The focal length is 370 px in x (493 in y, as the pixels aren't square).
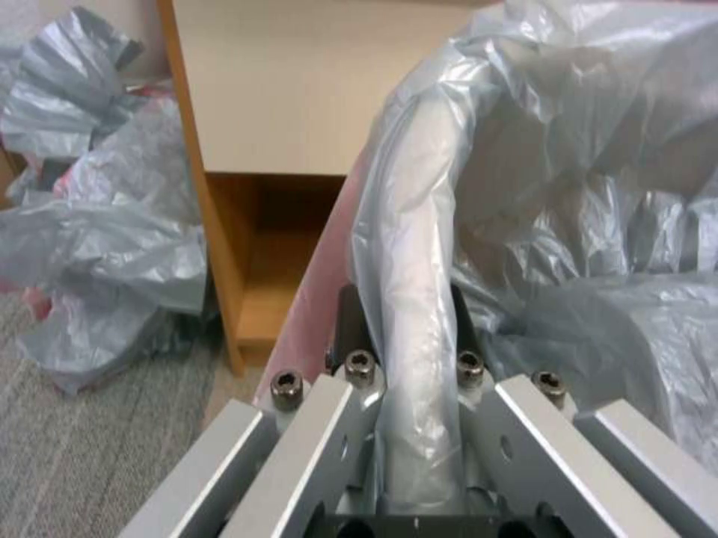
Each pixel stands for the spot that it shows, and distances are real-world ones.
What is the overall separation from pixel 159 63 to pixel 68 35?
0.687ft

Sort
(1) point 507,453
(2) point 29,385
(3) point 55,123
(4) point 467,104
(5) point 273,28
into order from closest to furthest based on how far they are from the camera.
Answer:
(1) point 507,453
(4) point 467,104
(5) point 273,28
(2) point 29,385
(3) point 55,123

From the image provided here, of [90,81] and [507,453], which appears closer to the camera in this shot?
[507,453]

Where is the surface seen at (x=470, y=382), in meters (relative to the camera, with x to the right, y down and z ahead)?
(0.029, 0.023, 0.096)

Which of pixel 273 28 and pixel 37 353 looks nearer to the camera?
pixel 273 28

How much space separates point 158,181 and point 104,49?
1.173 ft

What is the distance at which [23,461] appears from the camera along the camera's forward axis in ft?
1.52

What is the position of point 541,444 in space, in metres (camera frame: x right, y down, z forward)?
(0.035, 0.026, 0.071)

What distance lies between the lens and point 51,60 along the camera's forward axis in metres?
0.62

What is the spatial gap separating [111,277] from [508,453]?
1.531 feet

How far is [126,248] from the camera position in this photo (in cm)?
43.3

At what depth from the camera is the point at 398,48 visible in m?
0.32

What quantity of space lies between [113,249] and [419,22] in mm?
388

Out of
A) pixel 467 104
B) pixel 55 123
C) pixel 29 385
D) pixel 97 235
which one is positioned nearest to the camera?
pixel 467 104

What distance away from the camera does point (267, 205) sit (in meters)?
0.68

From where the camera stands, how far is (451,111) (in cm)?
11.6

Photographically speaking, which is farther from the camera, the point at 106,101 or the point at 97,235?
the point at 106,101

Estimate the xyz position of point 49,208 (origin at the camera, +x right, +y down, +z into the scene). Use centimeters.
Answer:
(-36.1, -5.2, 42.1)

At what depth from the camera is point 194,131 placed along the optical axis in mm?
361

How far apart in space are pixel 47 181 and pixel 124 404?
1.075ft

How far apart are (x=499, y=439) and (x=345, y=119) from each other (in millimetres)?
308

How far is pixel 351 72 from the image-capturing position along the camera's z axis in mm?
331

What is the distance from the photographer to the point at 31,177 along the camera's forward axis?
0.63 metres
